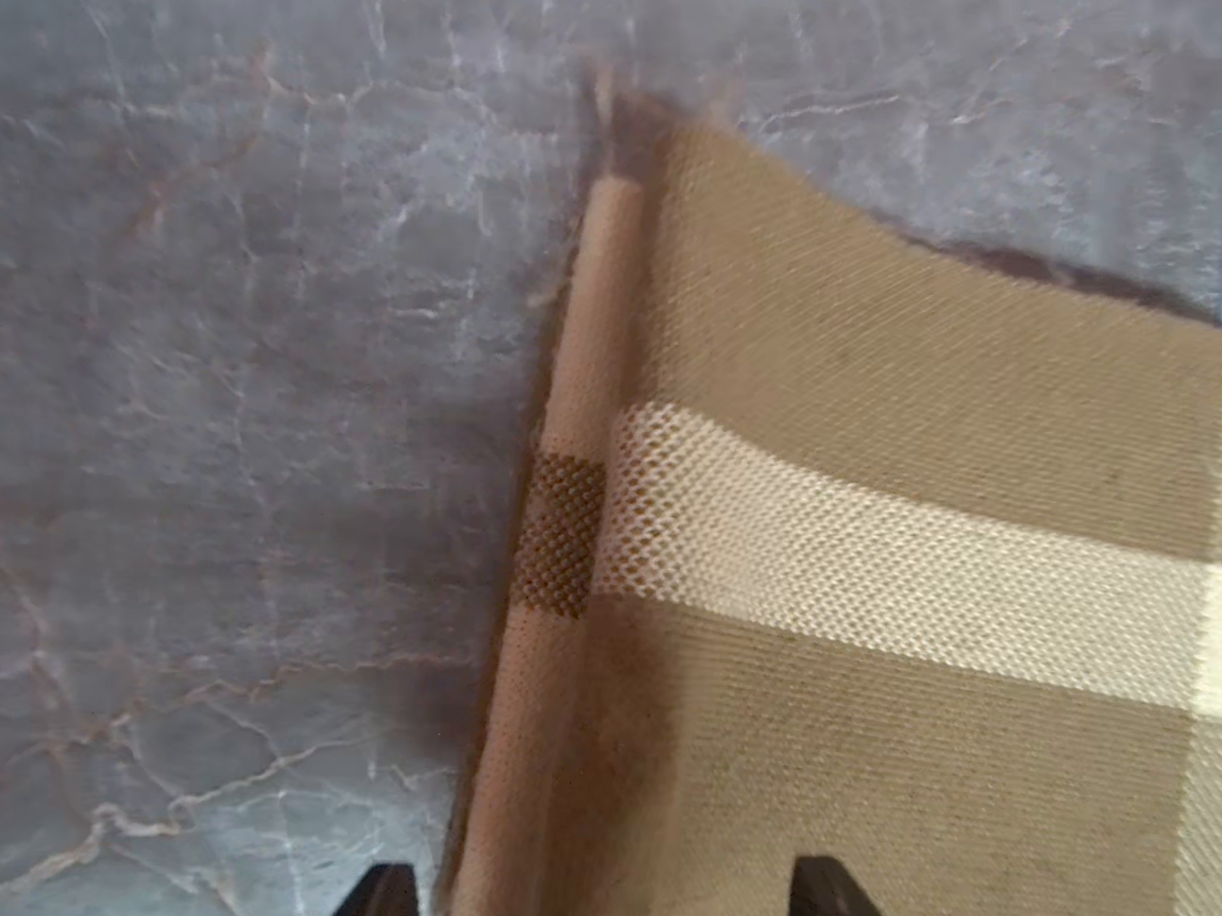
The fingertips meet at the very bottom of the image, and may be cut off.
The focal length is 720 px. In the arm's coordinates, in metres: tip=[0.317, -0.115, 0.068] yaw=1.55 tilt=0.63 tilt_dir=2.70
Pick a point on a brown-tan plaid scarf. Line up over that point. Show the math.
Brown-tan plaid scarf: pixel (943, 587)
Where the gripper would land: (537, 792)
Error right in the image: about 0.084 m
Error up in the image: about 0.036 m
Image right, in the arm's axes = (cos(yaw), sin(yaw)) = (cos(1.55), sin(1.55)) = (0.021, 1.000)
Image up, in the arm's axes = (-sin(yaw), cos(yaw)) = (-1.000, 0.021)
Move = error right * image right + error up * image up = 0.084 * (0.021, 1.000) + 0.036 * (-1.000, 0.021) = (-0.034, 0.085) m
Goal = tip + move = (0.317, -0.115) + (-0.034, 0.085) = (0.283, -0.030) m
Length of the move = sqrt((-0.034)^2 + 0.085^2) = 0.092 m
Lined up to begin with (within 0.02 m)? 0.092 >= 0.02, so no
